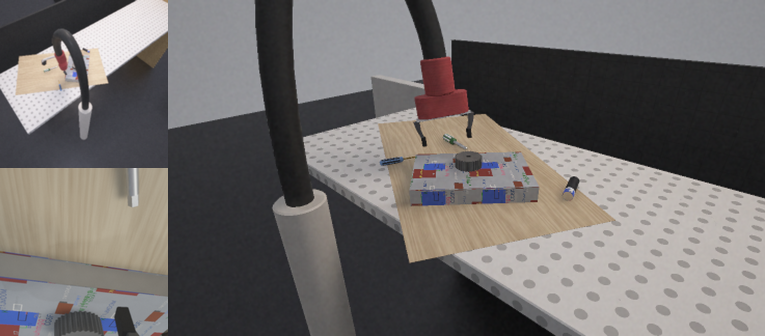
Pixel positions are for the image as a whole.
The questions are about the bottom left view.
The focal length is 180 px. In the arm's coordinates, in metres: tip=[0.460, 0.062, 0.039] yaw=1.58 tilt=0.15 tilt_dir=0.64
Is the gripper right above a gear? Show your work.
Gear: at (78, 325)
Where the gripper would land: (54, 256)
Error right in the image ≈ 0.024 m
Error up in the image ≈ -0.053 m
Image right, in the arm's axes = (cos(yaw), sin(yaw)) = (cos(1.58), sin(1.58)) = (-0.009, 1.000)
Image up, in the arm's axes = (-sin(yaw), cos(yaw)) = (-1.000, -0.009)
Move = error right · image right + error up · image up = 0.024 · (-0.009, 1.000) + (-0.053) · (-1.000, -0.009) = (0.053, 0.024) m
Goal = tip + move = (0.460, 0.062) + (0.053, 0.024) = (0.513, 0.086) m
Distance to move = √(0.053² + 0.024²) = 0.058 m
Lined up (within 0.02 m)? 0.058 ≥ 0.02, so no
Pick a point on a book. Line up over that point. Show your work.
Book: at (72, 289)
Where the gripper would land: (54, 256)
Error right in the image ≈ 0.017 m
Error up in the image ≈ -0.012 m
Image right, in the arm's axes = (cos(yaw), sin(yaw)) = (cos(1.58), sin(1.58)) = (-0.009, 1.000)
Image up, in the arm's axes = (-sin(yaw), cos(yaw)) = (-1.000, -0.009)
Move = error right · image right + error up · image up = 0.017 · (-0.009, 1.000) + (-0.012) · (-1.000, -0.009) = (0.012, 0.017) m
Goal = tip + move = (0.460, 0.062) + (0.012, 0.017) = (0.472, 0.079) m
Distance to move = √(0.012² + 0.017²) = 0.021 m
Already lined up (within 0.02 m)? 0.021 ≥ 0.02, so no
